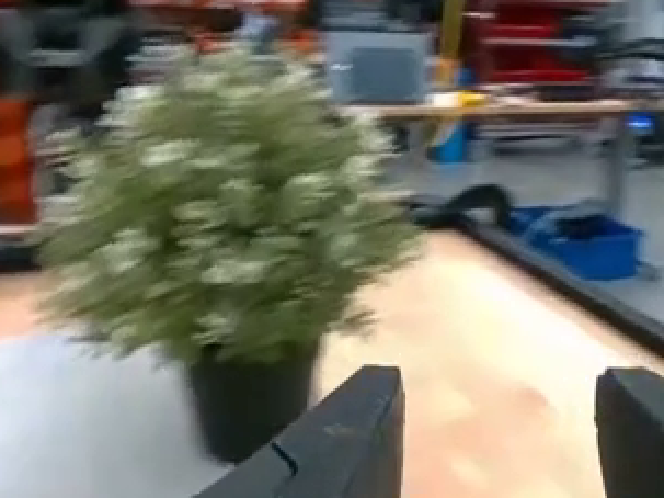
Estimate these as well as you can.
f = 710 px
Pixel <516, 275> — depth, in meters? Around 0.690m.
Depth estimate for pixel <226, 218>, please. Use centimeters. Around 31.8cm.
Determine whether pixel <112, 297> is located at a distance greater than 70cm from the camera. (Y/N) N.
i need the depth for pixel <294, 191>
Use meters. Around 0.324m.
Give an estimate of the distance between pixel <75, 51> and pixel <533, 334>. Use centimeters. Around 40.7cm.
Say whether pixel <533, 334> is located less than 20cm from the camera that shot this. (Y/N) N.
